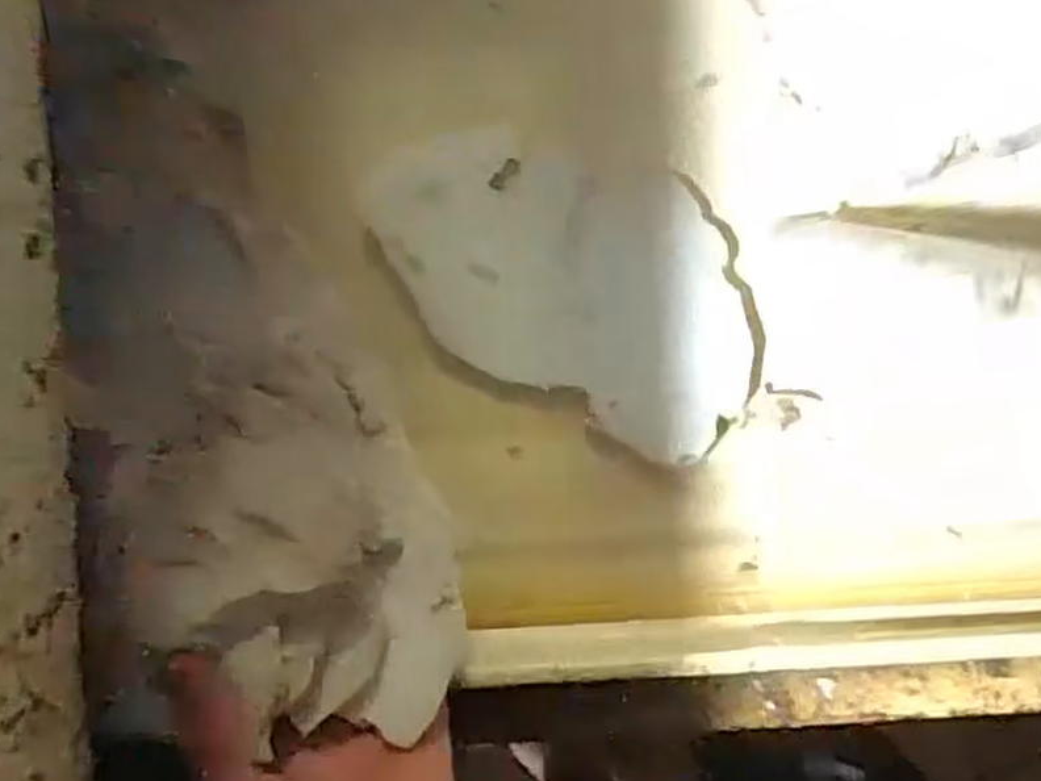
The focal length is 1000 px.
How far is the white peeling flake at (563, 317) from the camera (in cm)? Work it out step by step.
Opposite edges: (365, 177), (761, 383)
Real size ~ 18.7 cm
Size in pixels = sqrt((761 - 365)**2 + (383 - 177)**2) = 446 px
Depth = focal length * real size / size in pixels = 1000 * 18.7 / 446 = 41.9 cm
